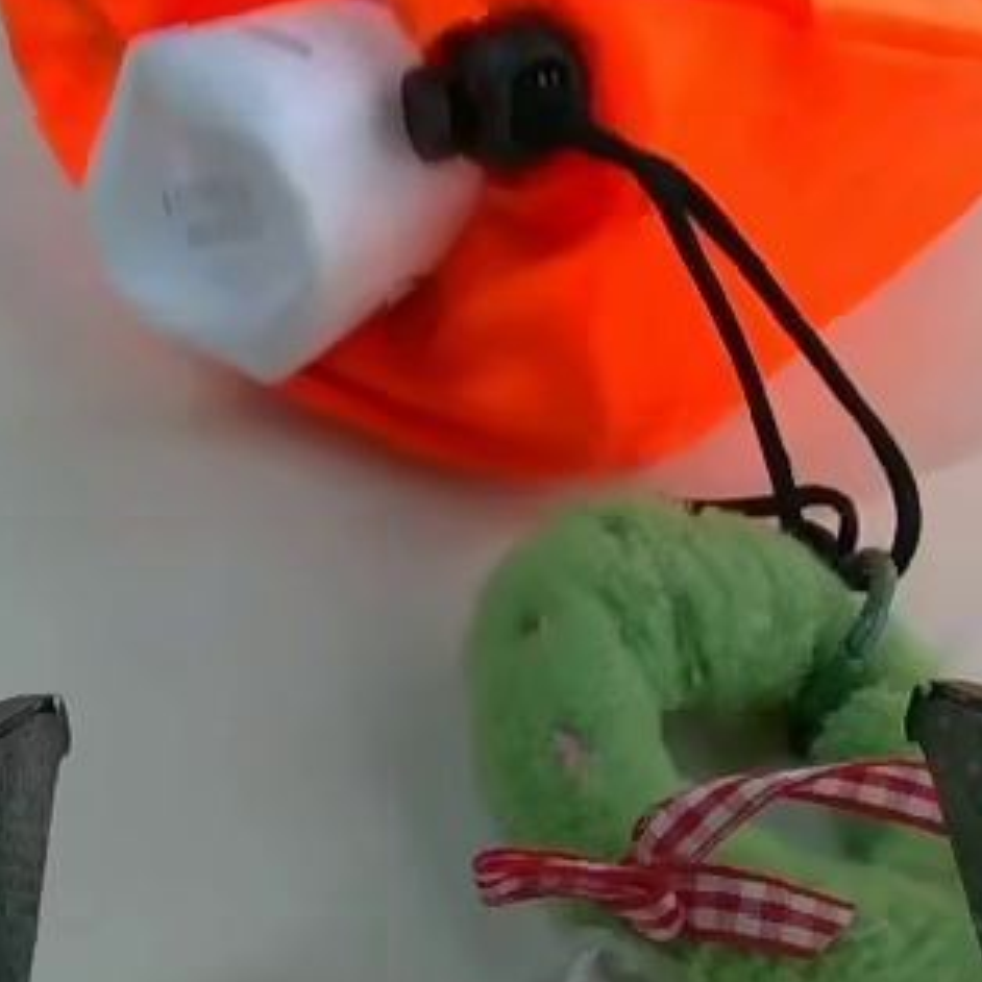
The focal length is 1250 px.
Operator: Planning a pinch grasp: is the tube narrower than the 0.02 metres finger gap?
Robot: nope
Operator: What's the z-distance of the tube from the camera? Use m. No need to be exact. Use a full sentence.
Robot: Along the camera's viewing axis, the tube is 0.14 metres out.
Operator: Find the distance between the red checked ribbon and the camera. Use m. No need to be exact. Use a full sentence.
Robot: The red checked ribbon sits 0.12 metres from the camera.
